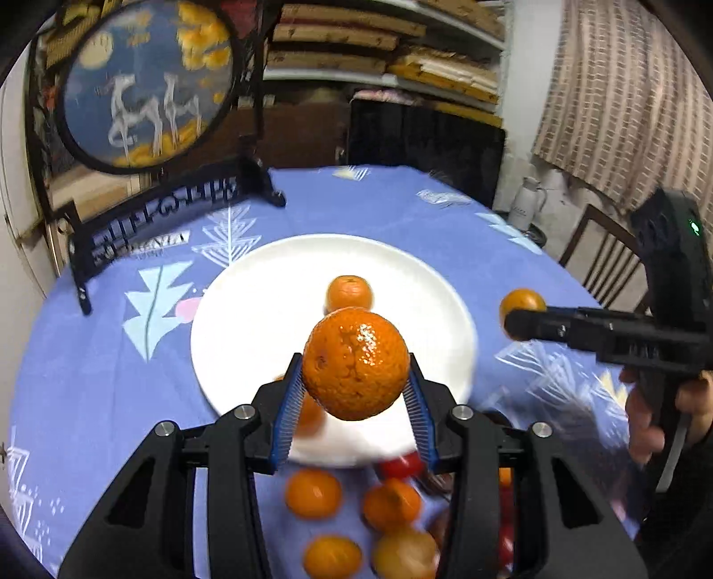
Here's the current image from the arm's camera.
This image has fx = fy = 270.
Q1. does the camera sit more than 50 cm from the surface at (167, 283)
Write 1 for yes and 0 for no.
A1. 0

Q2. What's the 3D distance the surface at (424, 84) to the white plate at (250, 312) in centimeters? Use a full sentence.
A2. The actual distance between the surface at (424, 84) and the white plate at (250, 312) is close to 142.0 cm.

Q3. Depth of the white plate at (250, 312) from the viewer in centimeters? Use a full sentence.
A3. The white plate at (250, 312) sits 26.0 cm from the camera.

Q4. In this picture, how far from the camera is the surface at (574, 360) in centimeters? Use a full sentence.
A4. The scene depth at the surface at (574, 360) is 25.2 cm.

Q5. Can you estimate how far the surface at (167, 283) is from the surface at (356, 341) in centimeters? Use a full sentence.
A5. The distance from the surface at (356, 341) to the surface at (167, 283) is 31.4 cm.

